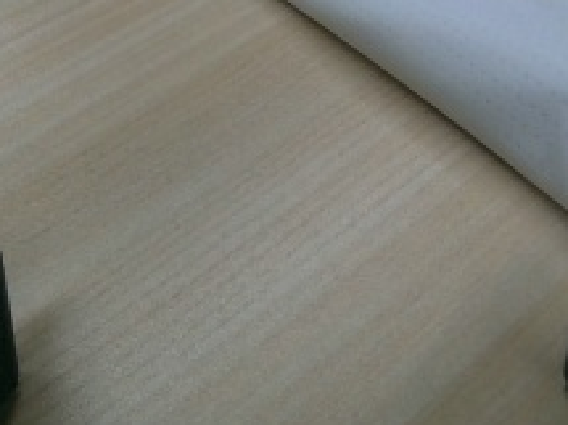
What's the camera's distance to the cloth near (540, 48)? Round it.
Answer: Roughly 0.14 m from the viewpoint.
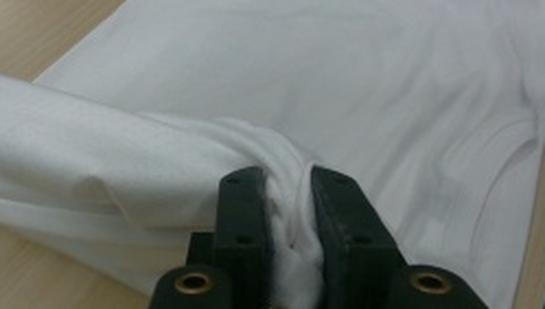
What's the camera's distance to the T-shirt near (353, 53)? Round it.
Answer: Roughly 0.33 m from the viewpoint.
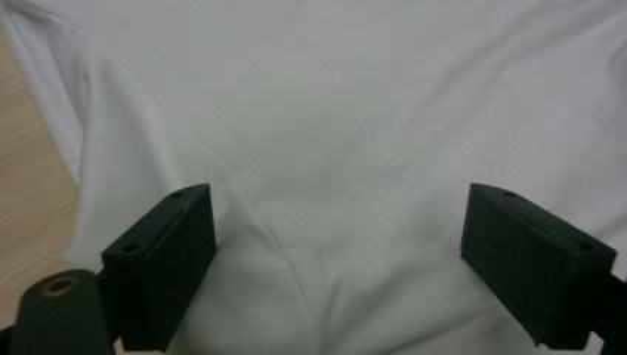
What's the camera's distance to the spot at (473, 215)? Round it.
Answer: Roughly 0.09 m from the viewpoint.
